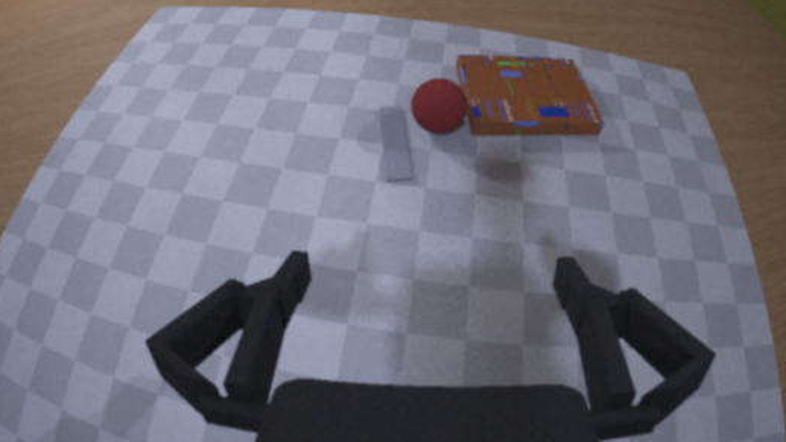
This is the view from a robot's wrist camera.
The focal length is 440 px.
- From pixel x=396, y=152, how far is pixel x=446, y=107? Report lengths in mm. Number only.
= 47
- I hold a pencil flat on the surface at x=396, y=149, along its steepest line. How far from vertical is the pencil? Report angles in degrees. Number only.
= 90
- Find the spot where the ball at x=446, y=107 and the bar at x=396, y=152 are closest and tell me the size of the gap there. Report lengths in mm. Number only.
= 10
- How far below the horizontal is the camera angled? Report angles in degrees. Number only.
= 59
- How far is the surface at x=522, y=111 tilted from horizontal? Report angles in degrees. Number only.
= 0
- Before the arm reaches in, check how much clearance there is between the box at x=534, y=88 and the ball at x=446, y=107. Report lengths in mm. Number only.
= 5
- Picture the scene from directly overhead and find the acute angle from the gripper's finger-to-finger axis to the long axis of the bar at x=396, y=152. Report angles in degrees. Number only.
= 80
